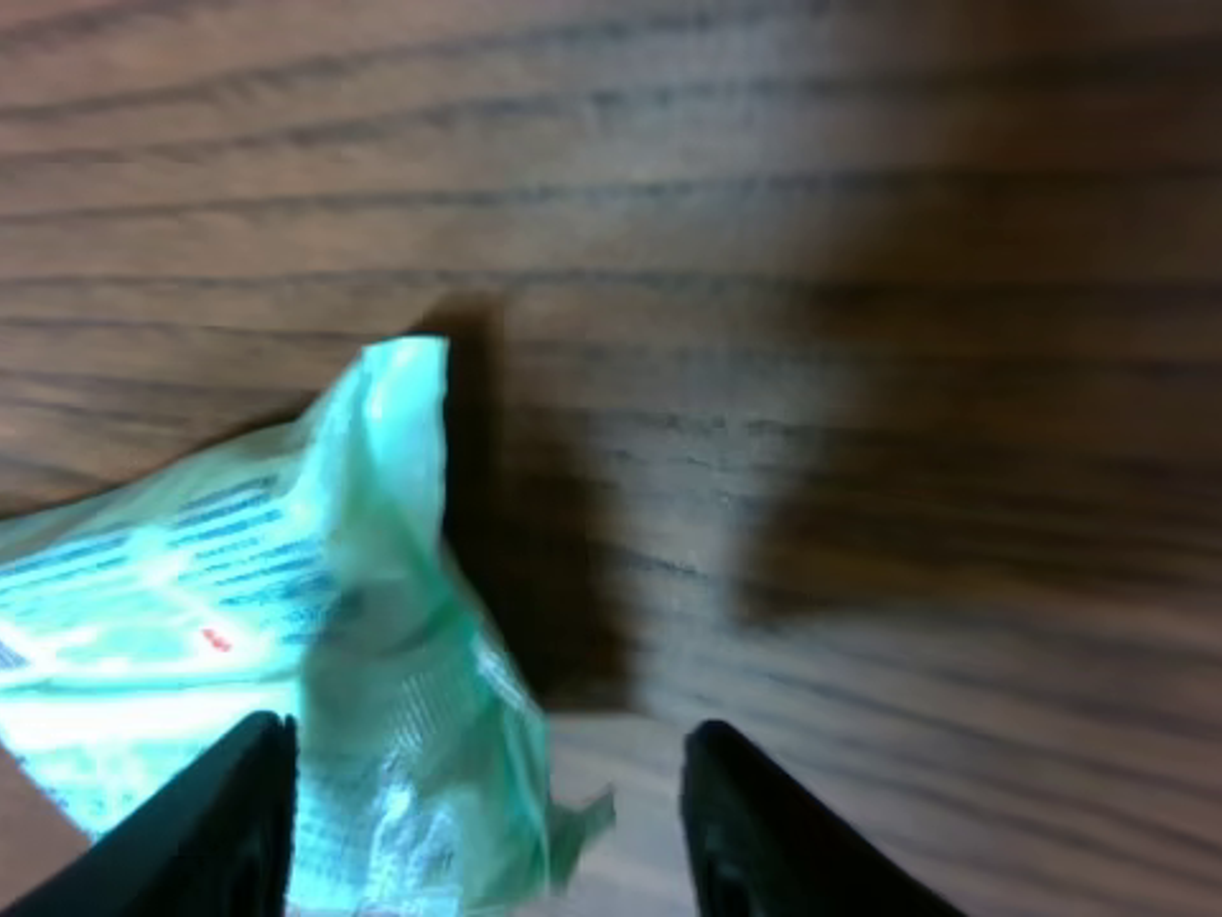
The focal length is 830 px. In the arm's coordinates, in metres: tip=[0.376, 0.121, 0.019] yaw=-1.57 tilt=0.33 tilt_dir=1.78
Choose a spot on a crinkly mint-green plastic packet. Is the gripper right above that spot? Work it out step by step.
Crinkly mint-green plastic packet: pixel (235, 589)
Spot straight below the gripper: (520, 700)
Offset right in the picture ≈ -0.038 m
Offset up in the picture ≈ 0.010 m
Picture right, in the arm's axes = (cos(yaw), sin(yaw)) = (cos(-1.57), sin(-1.57)) = (0.001, -1.000)
Picture up, in the arm's axes = (-sin(yaw), cos(yaw)) = (1.000, 0.001)
Move = offset right × picture right + offset up × picture up = -0.038 × (0.001, -1.000) + 0.010 × (1.000, 0.001) = (0.010, 0.038) m
Goal = tip + move = (0.376, 0.121) + (0.010, 0.038) = (0.386, 0.159) m
Length of the move = √(0.010² + 0.038²) = 0.039 m
Lined up (within 0.02 m)? 0.039 ≥ 0.02, so no
